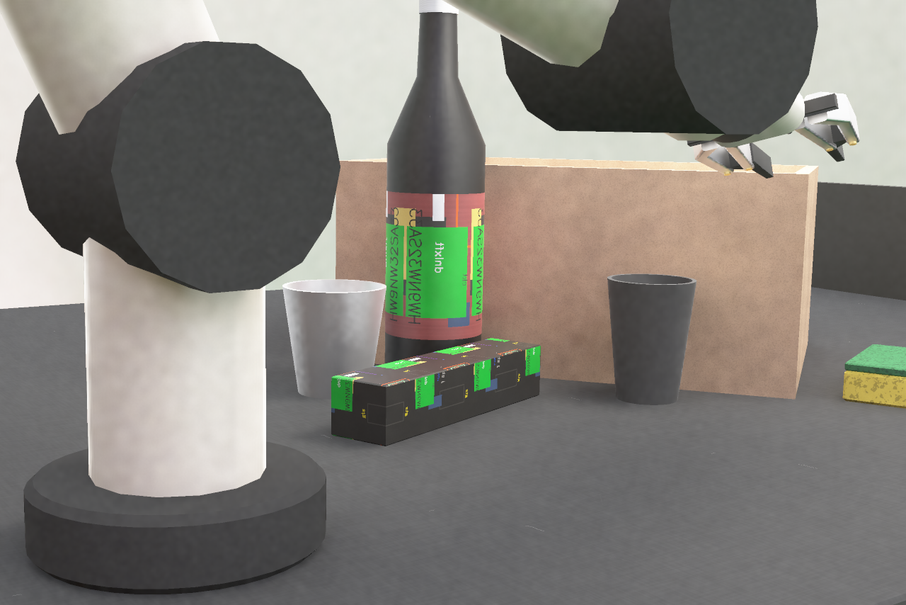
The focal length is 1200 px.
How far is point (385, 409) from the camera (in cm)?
75.1
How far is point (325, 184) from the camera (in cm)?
53.3
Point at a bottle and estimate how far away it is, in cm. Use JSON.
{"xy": [434, 203], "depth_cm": 89.3}
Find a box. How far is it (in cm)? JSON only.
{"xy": [432, 390], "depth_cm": 79.1}
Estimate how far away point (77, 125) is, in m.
0.507
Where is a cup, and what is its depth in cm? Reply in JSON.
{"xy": [332, 329], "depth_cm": 86.8}
